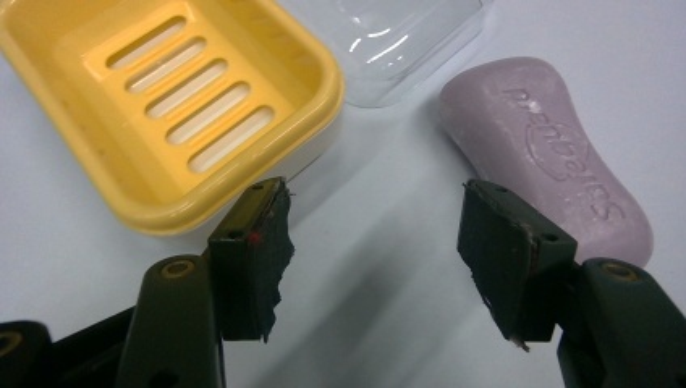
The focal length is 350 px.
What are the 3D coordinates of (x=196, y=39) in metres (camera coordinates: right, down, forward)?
(-0.071, -0.074, 0.168)

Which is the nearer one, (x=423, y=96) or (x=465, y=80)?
(x=465, y=80)

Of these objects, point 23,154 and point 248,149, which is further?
point 23,154

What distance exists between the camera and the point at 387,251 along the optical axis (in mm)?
143

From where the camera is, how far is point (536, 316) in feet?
0.24

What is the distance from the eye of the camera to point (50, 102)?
0.12 meters

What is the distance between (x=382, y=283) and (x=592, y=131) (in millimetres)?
119

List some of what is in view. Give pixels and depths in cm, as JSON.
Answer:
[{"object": "yellow slotted soap dish", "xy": [160, 109], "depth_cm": 15.5}]

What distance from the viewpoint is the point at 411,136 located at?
0.16 m

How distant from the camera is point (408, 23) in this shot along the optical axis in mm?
181

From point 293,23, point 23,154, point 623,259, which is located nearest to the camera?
point 623,259

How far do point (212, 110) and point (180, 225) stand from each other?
6.3cm

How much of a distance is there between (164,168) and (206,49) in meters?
0.06

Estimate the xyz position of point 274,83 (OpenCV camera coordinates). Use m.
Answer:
(-0.031, -0.049, 0.155)

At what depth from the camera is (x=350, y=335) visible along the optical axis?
13.3cm

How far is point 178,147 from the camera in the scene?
0.482ft

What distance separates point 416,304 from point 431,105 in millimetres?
90

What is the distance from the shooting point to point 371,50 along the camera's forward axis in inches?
6.87
